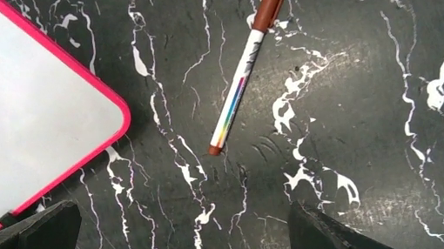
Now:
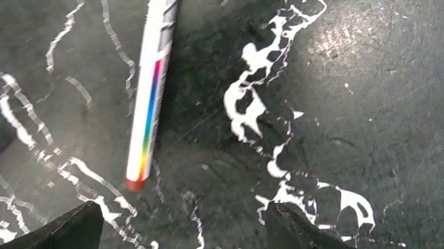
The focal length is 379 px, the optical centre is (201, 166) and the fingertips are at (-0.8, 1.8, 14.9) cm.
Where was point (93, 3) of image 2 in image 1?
[215, 51]
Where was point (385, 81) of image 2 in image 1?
[360, 104]
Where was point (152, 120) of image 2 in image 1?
[232, 110]
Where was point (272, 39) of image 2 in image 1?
[301, 76]
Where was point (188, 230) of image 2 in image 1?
[237, 195]
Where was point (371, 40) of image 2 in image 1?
[352, 81]
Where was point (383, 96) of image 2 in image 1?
[360, 113]
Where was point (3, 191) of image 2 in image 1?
[129, 154]
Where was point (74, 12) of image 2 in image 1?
[204, 55]
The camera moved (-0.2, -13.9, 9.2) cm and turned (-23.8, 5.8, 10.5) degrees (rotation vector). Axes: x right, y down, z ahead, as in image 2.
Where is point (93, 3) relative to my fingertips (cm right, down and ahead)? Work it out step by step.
Same point in image 1: (215, 51)
Lens distortion: small
With the camera's turn undone = (215, 51) rotated by (23.8, -5.8, -10.5) degrees = (131, -157)
Shift in y = -157 - 3 = -160 px
Pixels from centre = -157 - 166 = -323 px
Depth = (focal length × move down - pixels from centre × move ahead) / shift = (379 × (-13.9) - (-323) × 9.2) / (-160) = (-5268.1 - (-2971.6)) / (-160) = -2296.5 / (-160) = 14.4 cm
Right of the camera = (x - centre x) × depth / focal length = (93 - 201) × 14.4 / 379 = -4.1 cm
Down from the camera = (y - centre y) × depth / focal length = (3 - 166) × 14.4 / 379 = -6.2 cm
Offset = (right, down, depth) - fingertips = (-4.1, -6.2, 14.4) - (-0.8, 1.8, 14.9) = (-3.3, -8.0, -0.5) cm
Is that point where the fingertips would close? no
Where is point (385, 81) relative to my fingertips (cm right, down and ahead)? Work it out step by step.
Same point in image 1: (360, 104)
Lens distortion: small
With the camera's turn undone = (360, 104) rotated by (23.8, -5.8, -10.5) degrees = (310, -105)
Shift in y = -105 - 81 = -186 px
Pixels from centre = -105 - 166 = -271 px
Depth = (focal length × move down - pixels from centre × move ahead) / shift = (379 × (-13.9) - (-271) × 9.2) / (-186) = (-5268.1 - (-2493.2)) / (-186) = -2774.9 / (-186) = 14.9 cm
Right of the camera = (x - centre x) × depth / focal length = (385 - 201) × 14.9 / 379 = 7.2 cm
Down from the camera = (y - centre y) × depth / focal length = (81 - 166) × 14.9 / 379 = -3.3 cm
Offset = (right, down, depth) - fingertips = (7.2, -3.3, 14.9) - (-0.8, 1.8, 14.9) = (8.0, -5.1, 0.0) cm
Is that point where the fingertips would close? no
